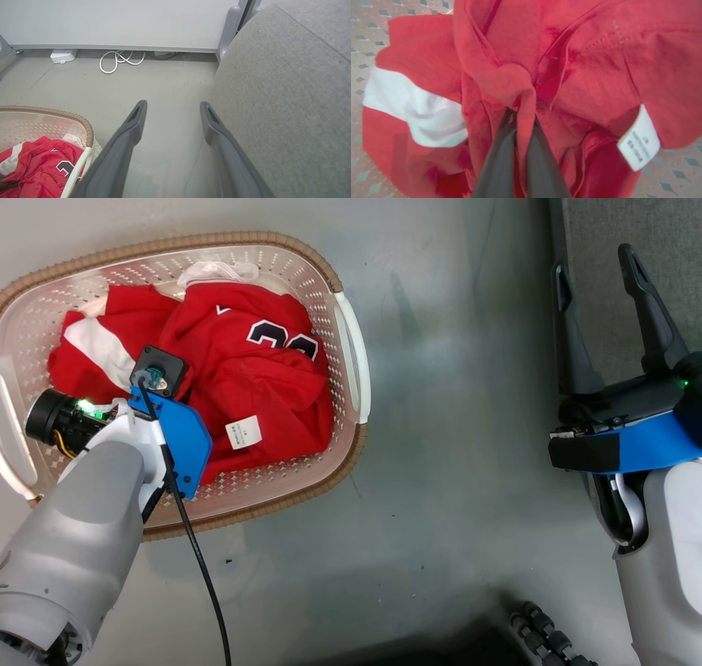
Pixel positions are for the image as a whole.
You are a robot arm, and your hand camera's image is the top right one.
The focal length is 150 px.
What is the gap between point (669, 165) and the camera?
9.5cm

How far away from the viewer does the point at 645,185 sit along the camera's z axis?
0.317 ft

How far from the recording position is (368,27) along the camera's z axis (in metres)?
0.099

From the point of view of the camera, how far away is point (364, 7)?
8.7 centimetres

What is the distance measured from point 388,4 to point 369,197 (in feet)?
0.471

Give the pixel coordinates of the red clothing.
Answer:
(517, 80)

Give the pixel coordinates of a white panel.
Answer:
(416,110)

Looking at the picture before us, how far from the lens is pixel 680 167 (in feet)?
0.298

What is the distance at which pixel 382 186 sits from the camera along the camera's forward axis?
0.107m

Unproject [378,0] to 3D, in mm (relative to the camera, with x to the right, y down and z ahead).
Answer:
(-104, -69, 90)

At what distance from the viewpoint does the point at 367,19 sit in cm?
9.4

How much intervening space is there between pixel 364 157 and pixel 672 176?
0.224 meters

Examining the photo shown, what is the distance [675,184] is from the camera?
8.8cm

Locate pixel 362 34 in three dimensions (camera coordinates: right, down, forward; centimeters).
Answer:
(-12.6, -4.9, 9.9)
